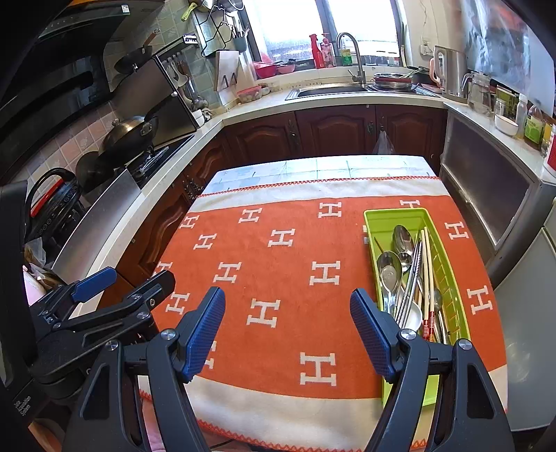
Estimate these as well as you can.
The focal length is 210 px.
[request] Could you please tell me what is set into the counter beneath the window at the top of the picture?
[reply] A kitchen sink with a faucet
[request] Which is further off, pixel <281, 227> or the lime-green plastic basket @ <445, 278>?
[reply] pixel <281, 227>
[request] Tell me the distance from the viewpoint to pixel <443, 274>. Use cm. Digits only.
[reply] 24.5
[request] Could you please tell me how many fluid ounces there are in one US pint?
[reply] 16 fluid ounces
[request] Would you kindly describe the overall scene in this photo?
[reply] This is a kitchen with counters running around the walls, dark wooden cabinets and a window at the back. In the middle is a table with a patterned orange and cream covering, and kitchen items are spread along the counters. Black robotic parts with blue tips reach in from the bottom and left.
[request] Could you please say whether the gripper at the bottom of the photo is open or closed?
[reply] It is open
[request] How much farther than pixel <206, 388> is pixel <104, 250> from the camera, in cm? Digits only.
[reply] 12.8
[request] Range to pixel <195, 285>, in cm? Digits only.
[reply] 36.4
